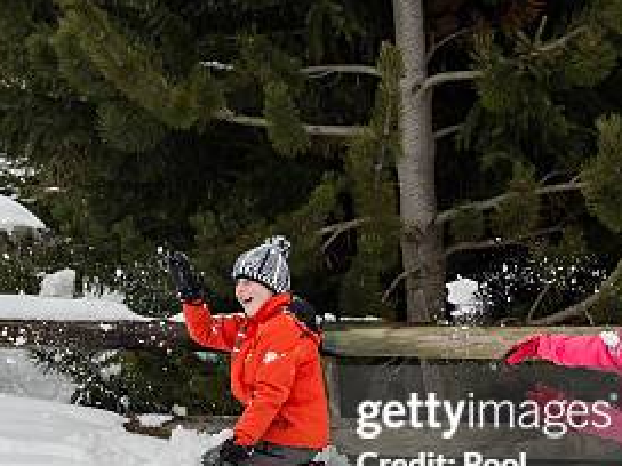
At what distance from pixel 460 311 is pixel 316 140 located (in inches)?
52.2

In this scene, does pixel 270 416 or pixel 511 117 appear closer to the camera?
pixel 270 416

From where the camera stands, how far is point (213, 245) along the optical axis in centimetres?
739

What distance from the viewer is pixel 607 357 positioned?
15.8ft

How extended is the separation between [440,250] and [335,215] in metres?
0.71

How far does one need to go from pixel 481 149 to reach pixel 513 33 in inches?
27.2

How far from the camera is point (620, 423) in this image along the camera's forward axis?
4.70m

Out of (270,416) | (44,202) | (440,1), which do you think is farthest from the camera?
(44,202)

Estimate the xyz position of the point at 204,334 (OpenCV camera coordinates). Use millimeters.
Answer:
(-512, 490, 6215)

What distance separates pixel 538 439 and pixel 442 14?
2593 mm

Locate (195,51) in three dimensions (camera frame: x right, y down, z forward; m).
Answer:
(-0.68, -1.07, 7.64)

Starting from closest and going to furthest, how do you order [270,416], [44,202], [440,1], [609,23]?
[270,416], [609,23], [440,1], [44,202]

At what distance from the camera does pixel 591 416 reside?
684 centimetres

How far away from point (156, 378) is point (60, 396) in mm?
2144

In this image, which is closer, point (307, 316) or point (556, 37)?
point (307, 316)

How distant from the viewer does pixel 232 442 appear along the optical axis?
5889 mm

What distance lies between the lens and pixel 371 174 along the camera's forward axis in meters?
6.99

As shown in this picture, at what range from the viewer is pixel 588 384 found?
7.28 meters

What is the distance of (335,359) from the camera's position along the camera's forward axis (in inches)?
271

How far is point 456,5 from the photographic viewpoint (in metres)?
7.84

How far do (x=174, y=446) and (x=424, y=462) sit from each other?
1.34 m

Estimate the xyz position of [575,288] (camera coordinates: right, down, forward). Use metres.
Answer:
(1.56, 0.33, 7.82)

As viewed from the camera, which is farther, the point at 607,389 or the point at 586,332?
the point at 607,389
